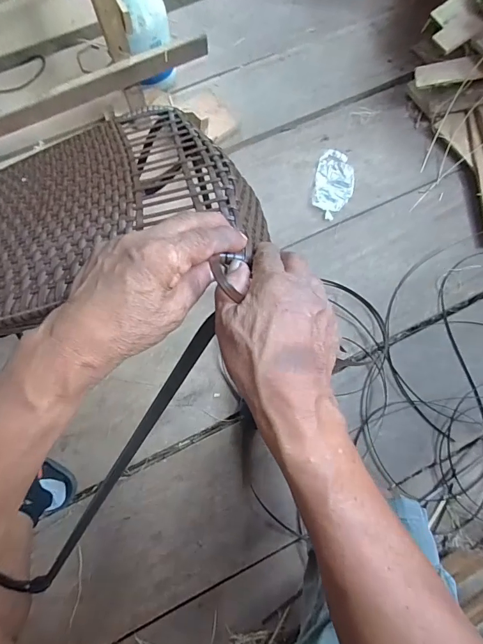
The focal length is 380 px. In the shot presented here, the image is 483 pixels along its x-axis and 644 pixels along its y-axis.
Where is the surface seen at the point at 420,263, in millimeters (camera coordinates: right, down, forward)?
(438, -143, 932)

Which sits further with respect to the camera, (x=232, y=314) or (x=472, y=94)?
(x=472, y=94)

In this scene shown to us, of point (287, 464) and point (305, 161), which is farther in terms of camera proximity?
point (305, 161)

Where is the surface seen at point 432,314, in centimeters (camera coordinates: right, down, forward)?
(45.9, -1.8, 91.1)

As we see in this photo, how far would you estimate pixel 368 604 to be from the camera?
209 millimetres

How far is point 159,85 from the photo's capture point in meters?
1.036

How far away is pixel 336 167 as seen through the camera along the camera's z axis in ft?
3.262

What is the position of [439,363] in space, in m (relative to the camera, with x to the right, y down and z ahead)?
(0.451, 0.095, 0.863)

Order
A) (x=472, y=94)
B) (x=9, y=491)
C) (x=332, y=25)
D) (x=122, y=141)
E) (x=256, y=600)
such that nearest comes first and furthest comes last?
(x=9, y=491)
(x=122, y=141)
(x=256, y=600)
(x=472, y=94)
(x=332, y=25)

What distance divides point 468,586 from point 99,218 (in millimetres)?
733

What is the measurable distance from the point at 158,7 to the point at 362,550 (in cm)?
116.9

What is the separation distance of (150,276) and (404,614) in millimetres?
234

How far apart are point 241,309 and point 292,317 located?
0.106 ft

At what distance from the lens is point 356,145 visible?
1.018 metres

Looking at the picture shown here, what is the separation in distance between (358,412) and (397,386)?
0.105 meters

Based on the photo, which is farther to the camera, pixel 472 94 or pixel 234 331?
pixel 472 94

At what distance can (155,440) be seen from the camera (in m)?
0.821

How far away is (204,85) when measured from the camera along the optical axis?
42.11 inches

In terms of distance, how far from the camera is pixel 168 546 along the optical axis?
752mm

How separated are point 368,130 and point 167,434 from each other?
3.090 feet

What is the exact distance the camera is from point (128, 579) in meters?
0.730

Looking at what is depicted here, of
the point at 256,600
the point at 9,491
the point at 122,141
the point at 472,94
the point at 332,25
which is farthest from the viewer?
the point at 332,25

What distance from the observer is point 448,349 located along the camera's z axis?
34.24 inches
